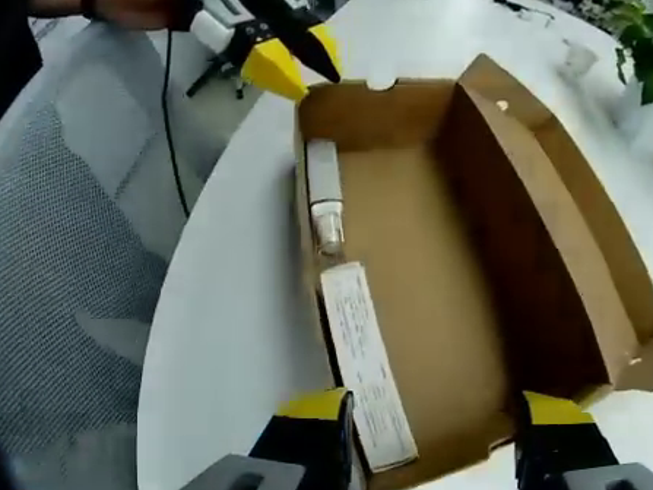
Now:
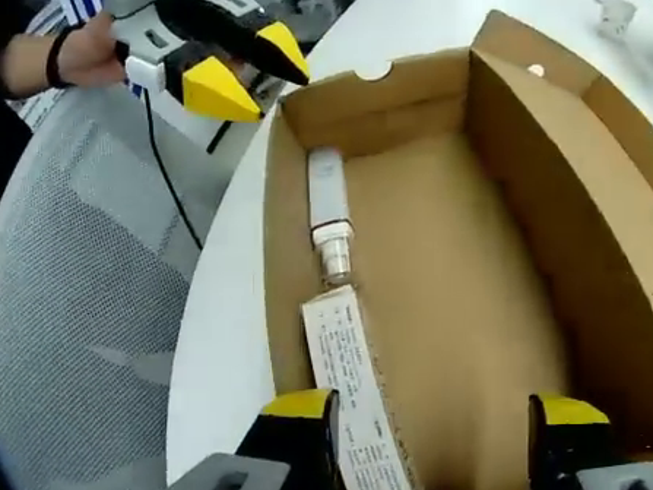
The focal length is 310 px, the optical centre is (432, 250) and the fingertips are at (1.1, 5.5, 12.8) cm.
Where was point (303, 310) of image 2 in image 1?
[321, 278]
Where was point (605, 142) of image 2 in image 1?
[547, 169]
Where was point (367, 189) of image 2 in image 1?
[353, 179]
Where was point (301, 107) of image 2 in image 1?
[312, 100]
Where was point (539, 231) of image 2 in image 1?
[492, 233]
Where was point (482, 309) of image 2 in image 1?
[444, 289]
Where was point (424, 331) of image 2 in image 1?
[398, 302]
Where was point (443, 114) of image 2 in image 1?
[423, 127]
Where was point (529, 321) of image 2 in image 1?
[479, 302]
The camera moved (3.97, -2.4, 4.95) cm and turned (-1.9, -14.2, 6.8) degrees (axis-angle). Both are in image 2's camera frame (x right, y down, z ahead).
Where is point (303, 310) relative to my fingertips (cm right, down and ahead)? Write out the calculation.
In image 1: (321, 278)
Lens distortion: small
With the camera's turn undone = (321, 278) rotated by (1.9, 14.2, -6.8) degrees = (405, 274)
Shift in x = 405 - 303 = 102 px
Pixels from centre = 405 - 432 = -27 px
Depth = (focal length * move right - pixels from centre * move ahead) / shift = (310 * 3.97 - (-27) * 4.95) / 102 = (1230.7 - (-133.65)) / 102 = 1364.35 / 102 = 13.4 cm
Right of the camera: about -6.0 cm
Down from the camera: about 2.8 cm
Offset = (right, down, depth) - fingertips = (-6.0, 2.8, 13.4) - (1.1, 5.5, 12.8) = (-7.1, -2.7, 0.6) cm
Between the fingers? no
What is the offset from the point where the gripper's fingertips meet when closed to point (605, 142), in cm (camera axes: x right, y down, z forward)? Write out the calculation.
In image 1: (547, 169)
Lens distortion: too large to triangulate
Estimated depth: about 23.5 cm
Right of the camera: about 15.5 cm
Down from the camera: about -9.6 cm
Offset = (right, down, depth) - fingertips = (15.5, -9.6, 23.5) - (1.1, 5.5, 12.8) = (14.4, -15.1, 10.7) cm
Between the fingers? no
